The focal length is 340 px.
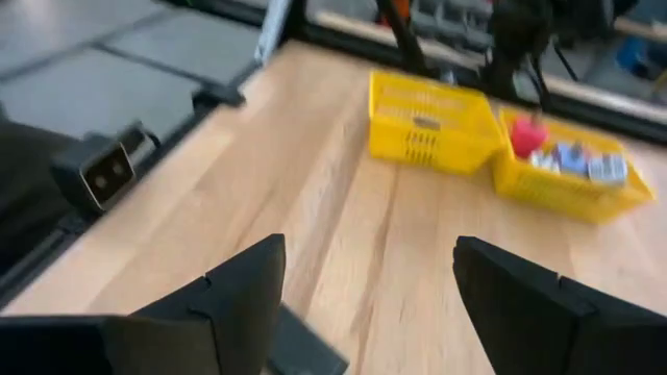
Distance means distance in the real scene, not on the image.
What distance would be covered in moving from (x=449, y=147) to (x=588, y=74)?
234.3 cm

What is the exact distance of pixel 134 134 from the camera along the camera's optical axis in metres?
0.299

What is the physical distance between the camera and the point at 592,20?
30.0 cm

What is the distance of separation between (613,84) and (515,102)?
118.50 inches

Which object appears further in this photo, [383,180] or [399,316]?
[383,180]

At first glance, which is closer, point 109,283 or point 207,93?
point 109,283

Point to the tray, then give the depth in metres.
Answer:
(443,143), 0.363 metres

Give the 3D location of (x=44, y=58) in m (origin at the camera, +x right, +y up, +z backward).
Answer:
(-1.546, 0.693, -1.778)

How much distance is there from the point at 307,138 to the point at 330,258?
16.5 cm

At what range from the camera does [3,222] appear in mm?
307

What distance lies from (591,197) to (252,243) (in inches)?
13.53

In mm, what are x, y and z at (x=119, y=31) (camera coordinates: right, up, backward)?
(-1384, 1009, -2142)

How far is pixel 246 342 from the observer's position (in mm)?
75

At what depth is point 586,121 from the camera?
54.6 cm

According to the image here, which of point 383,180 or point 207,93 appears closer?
point 383,180

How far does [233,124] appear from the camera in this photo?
387mm

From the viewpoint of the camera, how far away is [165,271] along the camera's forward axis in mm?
247

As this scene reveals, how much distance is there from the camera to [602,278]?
0.323 meters
